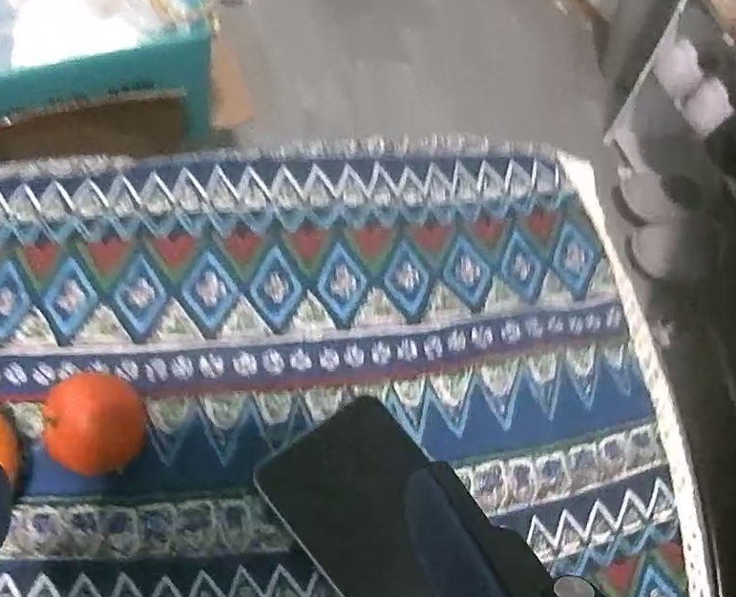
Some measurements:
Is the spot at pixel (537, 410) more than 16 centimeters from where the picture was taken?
Yes
